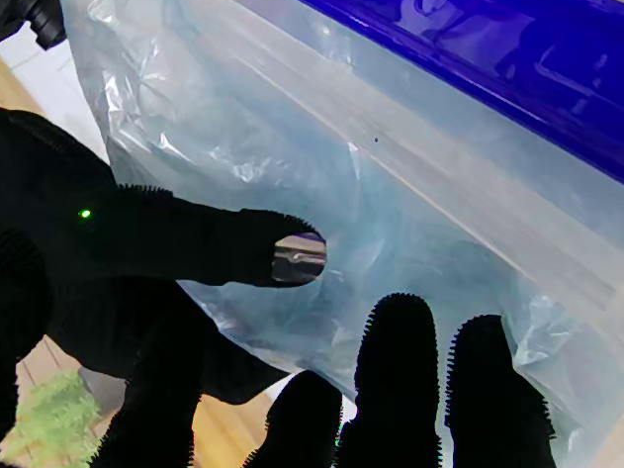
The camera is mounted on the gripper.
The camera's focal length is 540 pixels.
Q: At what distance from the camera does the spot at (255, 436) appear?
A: 439 mm
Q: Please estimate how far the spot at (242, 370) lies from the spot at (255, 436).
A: 276 mm
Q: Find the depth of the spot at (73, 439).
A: 442 mm
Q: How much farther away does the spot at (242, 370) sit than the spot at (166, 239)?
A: 38 mm
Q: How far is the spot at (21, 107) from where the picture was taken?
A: 657 mm
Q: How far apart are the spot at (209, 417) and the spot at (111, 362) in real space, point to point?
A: 291 mm
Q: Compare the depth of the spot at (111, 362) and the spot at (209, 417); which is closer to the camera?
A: the spot at (111, 362)
